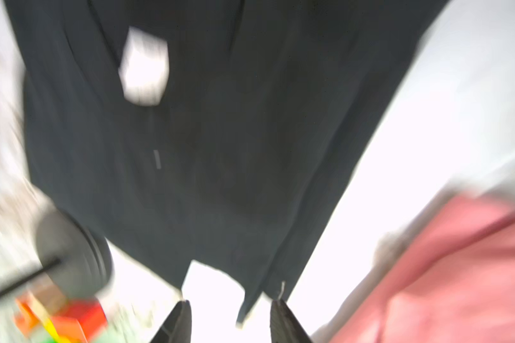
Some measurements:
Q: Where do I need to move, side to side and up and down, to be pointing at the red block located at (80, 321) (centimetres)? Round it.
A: 18 centimetres left, then 15 centimetres down
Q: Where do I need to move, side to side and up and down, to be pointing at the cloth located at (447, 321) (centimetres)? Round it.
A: 11 centimetres right, then 2 centimetres down
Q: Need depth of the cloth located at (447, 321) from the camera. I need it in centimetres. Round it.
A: ~11 centimetres
